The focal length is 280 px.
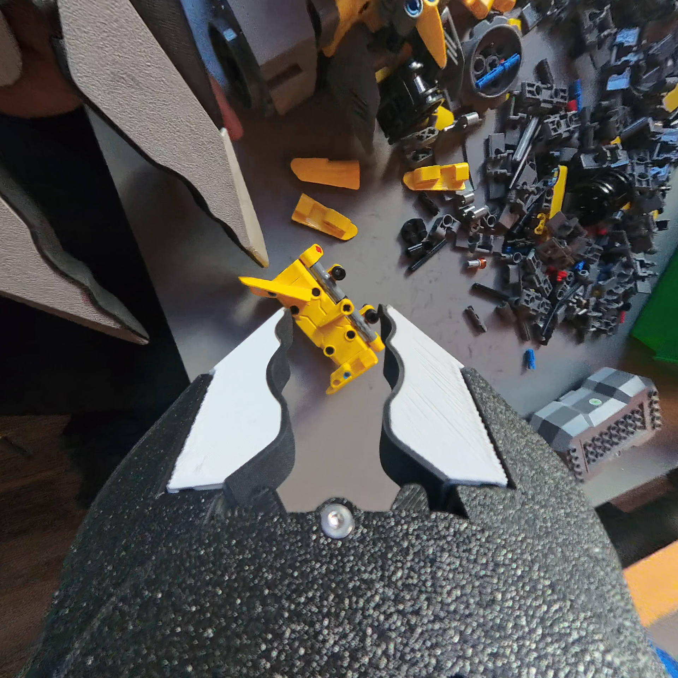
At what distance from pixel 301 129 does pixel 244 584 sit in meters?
0.19

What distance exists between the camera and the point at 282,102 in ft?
0.39

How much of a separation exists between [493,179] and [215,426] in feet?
0.71

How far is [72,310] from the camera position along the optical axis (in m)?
0.11

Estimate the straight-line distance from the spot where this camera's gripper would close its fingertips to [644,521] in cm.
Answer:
41.7

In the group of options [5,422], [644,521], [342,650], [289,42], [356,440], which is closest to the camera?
[342,650]

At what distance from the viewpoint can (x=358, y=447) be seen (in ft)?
0.69

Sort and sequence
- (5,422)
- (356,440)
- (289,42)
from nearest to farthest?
(289,42)
(356,440)
(5,422)

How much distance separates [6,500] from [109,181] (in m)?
1.08

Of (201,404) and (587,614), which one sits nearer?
(587,614)

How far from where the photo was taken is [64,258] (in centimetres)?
10.4

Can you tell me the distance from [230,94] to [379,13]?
80 mm

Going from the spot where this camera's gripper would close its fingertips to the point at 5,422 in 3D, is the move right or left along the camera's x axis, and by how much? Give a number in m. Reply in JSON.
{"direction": "left", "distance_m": 0.852}

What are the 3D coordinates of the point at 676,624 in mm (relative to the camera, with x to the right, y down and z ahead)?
(261, 221, 220)

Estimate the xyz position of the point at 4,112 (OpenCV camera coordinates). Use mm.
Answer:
(-122, -83, 104)

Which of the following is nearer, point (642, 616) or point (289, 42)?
point (289, 42)

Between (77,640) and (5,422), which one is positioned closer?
(77,640)

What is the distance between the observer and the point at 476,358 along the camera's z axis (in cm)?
21.9

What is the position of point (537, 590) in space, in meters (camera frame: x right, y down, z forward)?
(0.030, 0.039, 0.044)

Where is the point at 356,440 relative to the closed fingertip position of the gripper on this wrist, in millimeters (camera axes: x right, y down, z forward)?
(13, 88, 55)

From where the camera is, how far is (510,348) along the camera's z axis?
225 mm

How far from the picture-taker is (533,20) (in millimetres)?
171

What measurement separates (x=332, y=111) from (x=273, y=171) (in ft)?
0.15

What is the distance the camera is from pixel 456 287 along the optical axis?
201mm

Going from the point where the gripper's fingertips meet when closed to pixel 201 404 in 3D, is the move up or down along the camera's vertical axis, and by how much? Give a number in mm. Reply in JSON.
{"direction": "down", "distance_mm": 32}

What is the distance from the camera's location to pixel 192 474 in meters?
0.06

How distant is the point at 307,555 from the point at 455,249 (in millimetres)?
196
